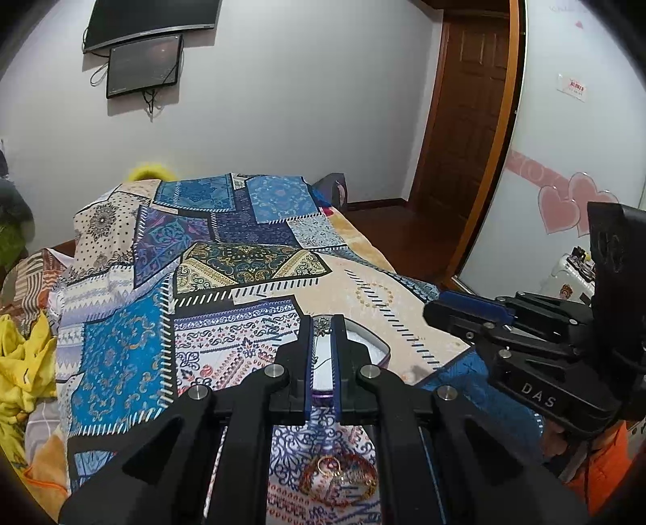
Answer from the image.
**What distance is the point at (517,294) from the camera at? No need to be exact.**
15 centimetres

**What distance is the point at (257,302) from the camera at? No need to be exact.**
32 centimetres

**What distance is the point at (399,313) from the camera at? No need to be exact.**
32 centimetres

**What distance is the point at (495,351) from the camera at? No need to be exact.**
10 centimetres

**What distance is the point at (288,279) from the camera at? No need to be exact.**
36 centimetres

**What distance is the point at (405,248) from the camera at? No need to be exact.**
172 centimetres

